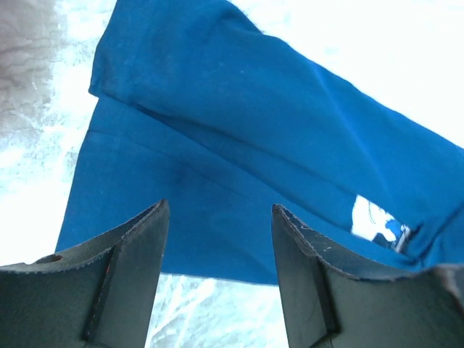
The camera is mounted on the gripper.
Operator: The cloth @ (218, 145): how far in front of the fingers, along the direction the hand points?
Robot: 0.091 meters
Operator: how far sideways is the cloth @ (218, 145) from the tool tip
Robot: 0.006 meters to the left
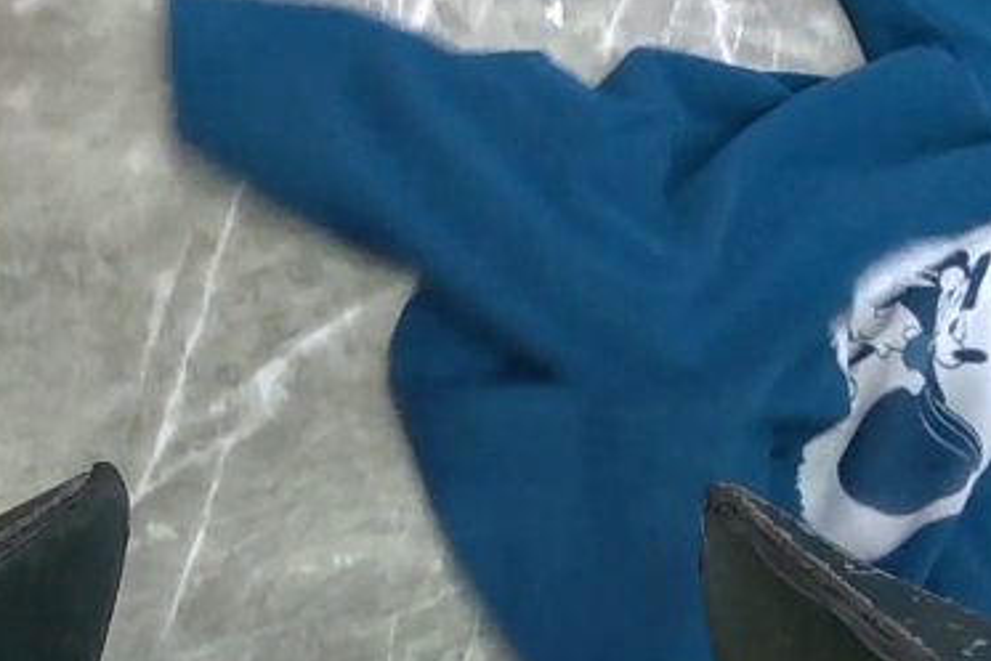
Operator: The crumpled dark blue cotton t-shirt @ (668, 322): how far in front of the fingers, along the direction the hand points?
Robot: 0.173 meters
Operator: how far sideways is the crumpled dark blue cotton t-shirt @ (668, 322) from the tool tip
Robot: 0.082 meters to the right
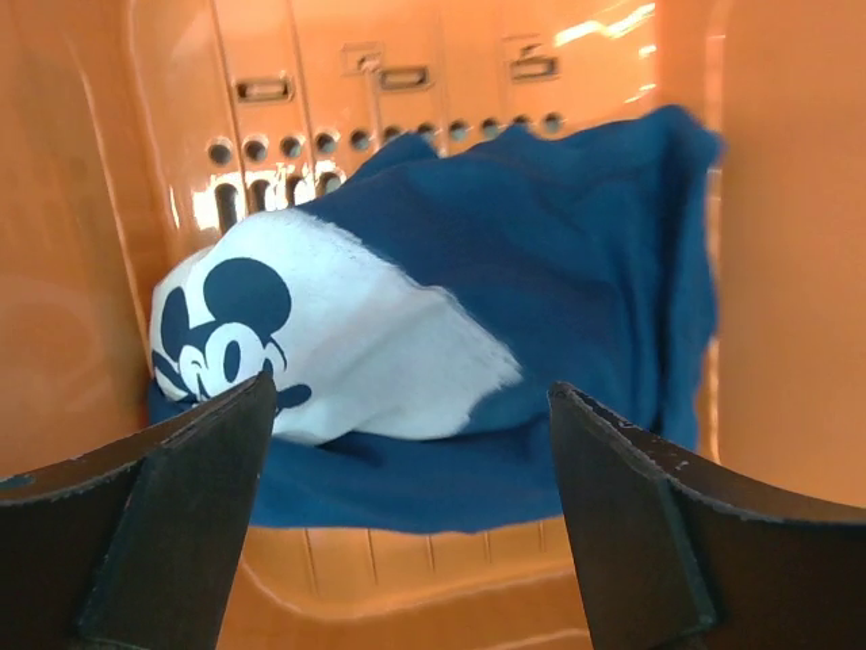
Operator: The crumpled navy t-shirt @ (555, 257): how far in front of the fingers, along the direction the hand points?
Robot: 0.083 meters
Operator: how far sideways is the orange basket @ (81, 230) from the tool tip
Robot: 0.123 meters to the left
